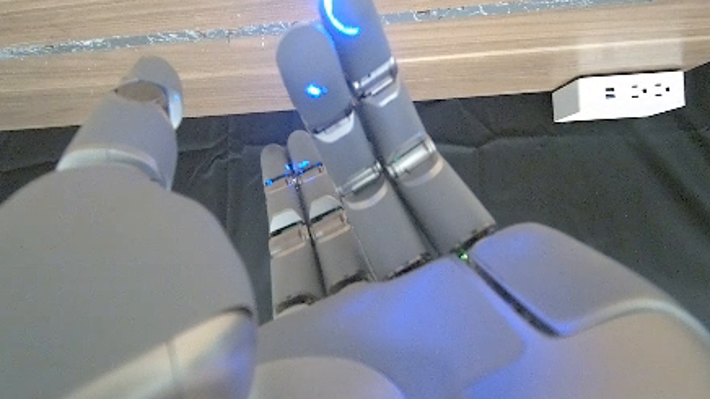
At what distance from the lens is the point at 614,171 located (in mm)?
553

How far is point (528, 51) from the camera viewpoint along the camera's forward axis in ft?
1.333

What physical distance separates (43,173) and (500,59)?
70.8cm

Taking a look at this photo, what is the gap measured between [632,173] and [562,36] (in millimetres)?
288

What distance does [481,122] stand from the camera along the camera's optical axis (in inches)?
22.43

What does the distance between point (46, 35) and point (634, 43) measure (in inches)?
22.43

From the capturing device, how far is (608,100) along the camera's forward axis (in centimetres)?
50.2

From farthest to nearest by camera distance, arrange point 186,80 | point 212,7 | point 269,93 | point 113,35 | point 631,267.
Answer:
point 631,267
point 269,93
point 186,80
point 113,35
point 212,7

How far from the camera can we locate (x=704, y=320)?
51.2cm

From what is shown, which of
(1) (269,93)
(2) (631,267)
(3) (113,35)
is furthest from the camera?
(2) (631,267)

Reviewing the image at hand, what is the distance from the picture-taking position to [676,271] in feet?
1.721

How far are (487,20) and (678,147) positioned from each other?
414mm

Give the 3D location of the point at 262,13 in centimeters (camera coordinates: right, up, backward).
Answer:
(-7.4, 13.7, -29.1)

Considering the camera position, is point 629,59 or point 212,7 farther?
point 629,59

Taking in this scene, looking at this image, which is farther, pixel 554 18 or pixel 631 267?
pixel 631 267

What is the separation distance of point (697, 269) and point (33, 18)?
791mm

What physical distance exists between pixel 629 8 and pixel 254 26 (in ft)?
1.071

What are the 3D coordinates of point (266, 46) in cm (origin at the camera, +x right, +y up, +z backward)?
(-8.6, 13.5, -34.7)

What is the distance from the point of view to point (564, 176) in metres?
0.558

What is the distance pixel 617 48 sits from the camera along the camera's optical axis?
415mm

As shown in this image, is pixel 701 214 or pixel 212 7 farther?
pixel 701 214

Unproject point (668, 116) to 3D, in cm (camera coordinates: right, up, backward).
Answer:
(45.4, 11.0, -54.7)

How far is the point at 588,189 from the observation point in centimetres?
55.3
